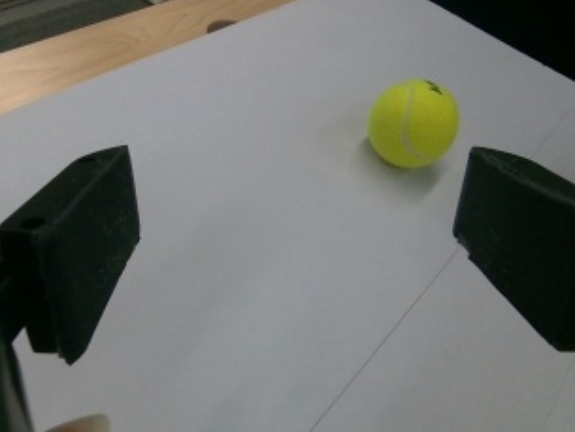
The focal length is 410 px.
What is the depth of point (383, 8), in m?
0.499
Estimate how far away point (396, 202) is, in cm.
30.9
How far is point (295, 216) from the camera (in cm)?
28.7
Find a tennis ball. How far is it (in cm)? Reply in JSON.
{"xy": [413, 119], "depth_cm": 28.6}
